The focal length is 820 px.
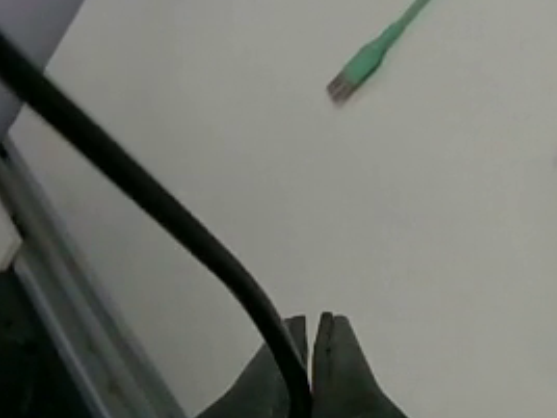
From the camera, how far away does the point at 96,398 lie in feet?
1.41

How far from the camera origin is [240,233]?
1.286ft

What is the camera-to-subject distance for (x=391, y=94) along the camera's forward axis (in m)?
0.35

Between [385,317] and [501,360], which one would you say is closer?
[501,360]

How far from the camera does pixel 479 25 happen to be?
324mm

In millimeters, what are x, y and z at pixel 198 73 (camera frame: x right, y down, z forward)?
(-44, -75, 467)

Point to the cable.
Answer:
(50, 100)

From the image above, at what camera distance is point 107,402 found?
0.42 meters

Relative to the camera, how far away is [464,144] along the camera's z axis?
31.0cm

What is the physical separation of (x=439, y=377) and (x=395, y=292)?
4.1 cm

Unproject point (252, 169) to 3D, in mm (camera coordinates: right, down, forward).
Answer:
(-12, -19, 402)

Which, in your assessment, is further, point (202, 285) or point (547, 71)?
point (202, 285)

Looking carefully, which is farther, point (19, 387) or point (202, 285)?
point (19, 387)

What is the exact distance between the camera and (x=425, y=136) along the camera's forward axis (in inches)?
12.83

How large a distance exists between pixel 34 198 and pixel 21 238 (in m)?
0.03

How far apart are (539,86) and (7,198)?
1.399 feet

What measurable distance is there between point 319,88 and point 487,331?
0.511ft

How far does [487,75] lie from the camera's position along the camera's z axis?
0.31 meters
